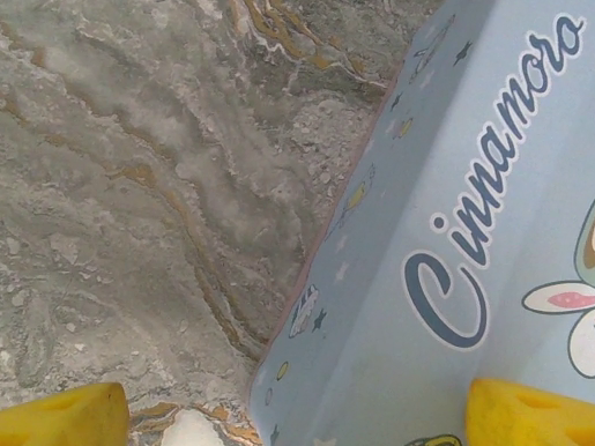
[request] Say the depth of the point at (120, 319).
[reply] 147mm.
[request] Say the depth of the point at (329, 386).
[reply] 91mm.
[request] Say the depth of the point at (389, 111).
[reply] 164mm.
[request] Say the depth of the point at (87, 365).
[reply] 143mm.
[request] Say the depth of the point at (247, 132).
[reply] 165mm.
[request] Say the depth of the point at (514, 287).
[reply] 100mm.
